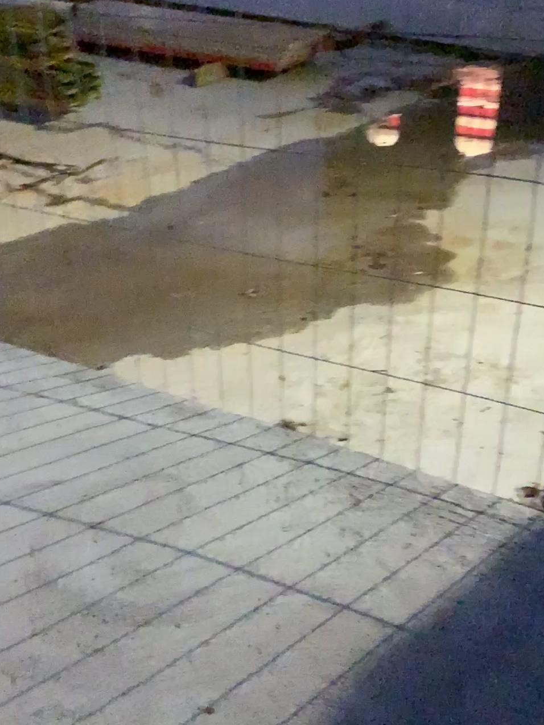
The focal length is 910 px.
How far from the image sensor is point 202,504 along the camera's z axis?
2.30m

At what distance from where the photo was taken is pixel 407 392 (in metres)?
3.21

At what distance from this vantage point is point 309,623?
1928 millimetres

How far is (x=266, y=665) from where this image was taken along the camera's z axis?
1830 millimetres

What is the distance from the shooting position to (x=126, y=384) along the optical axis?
9.54 feet

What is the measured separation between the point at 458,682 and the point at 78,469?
1.16 metres

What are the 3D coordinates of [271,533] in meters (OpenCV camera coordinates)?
(0.00, 0.41, 2.19)

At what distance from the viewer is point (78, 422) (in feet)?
8.67

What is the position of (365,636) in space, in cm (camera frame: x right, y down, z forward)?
(19, 57, 189)

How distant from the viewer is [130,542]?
2.18 m

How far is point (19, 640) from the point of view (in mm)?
1911

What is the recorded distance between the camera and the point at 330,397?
10.5 feet

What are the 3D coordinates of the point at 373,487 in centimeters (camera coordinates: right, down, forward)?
(26, 32, 233)
